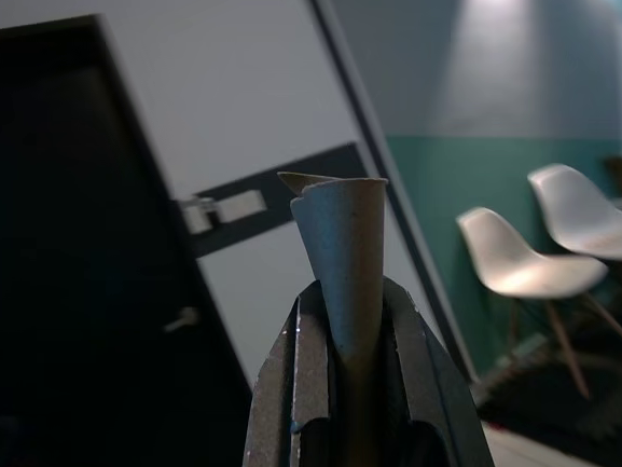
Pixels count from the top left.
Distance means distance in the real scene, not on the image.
- Compute the norm of the vector from the spot at pixel (372, 205) to the spot at pixel (326, 259).
- 1.4 centimetres
- distance from camera to the spot at pixel (266, 420)?
A) 10.1 centimetres
B) 4.6 centimetres
C) 3.1 centimetres
D) 6.8 centimetres
- D
- What is the direct line distance between the spot at pixel (266, 420) and the spot at pixel (356, 271)?
A) 3.0 centimetres
B) 1.6 centimetres
- A
- In this picture, how far from the camera is the spot at pixel (368, 338)?
A) 12.2 centimetres
B) 8.1 centimetres
C) 18.3 centimetres
D) 27.6 centimetres
- B
- What's the range from the camera to the spot at pixel (356, 271)?
A) 15.6 centimetres
B) 30.2 centimetres
C) 8.1 centimetres
- C
- What's the z-distance of the spot at pixel (336, 345) from the camera?
A) 8.1 centimetres
B) 17.4 centimetres
- A
